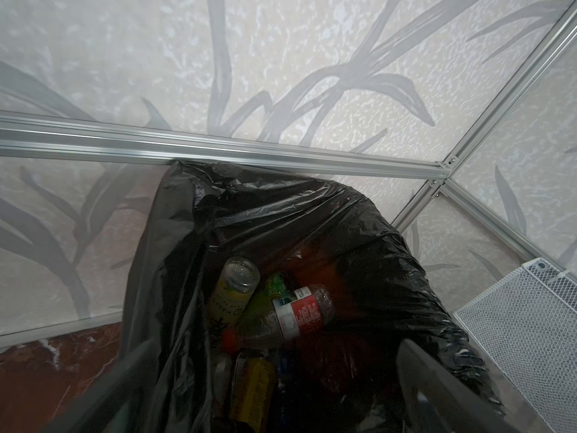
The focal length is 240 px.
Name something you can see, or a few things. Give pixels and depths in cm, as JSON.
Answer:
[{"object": "red-labelled bottle", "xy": [297, 313], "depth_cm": 39.0}]

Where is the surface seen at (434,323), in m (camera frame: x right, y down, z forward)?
(0.152, 0.106, 0.264)

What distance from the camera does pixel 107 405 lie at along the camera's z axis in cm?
6.5

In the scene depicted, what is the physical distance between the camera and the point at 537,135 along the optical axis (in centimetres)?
53.0

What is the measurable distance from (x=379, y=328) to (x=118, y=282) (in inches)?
18.50

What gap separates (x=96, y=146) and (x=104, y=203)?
111 mm

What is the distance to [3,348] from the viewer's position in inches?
15.39

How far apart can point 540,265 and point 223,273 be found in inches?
24.33

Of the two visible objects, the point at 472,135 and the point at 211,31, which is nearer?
the point at 211,31

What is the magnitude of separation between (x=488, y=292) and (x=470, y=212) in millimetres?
184

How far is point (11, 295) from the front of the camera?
37.1cm

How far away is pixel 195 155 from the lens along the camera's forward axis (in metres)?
0.319

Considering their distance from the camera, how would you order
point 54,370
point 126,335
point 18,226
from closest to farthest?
point 126,335 < point 18,226 < point 54,370

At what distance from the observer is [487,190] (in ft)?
1.984

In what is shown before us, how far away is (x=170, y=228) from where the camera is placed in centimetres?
20.9

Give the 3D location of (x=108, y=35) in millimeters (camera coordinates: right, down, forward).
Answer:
(-178, -165, 229)

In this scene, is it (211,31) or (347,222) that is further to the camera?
(347,222)

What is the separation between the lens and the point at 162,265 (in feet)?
0.593
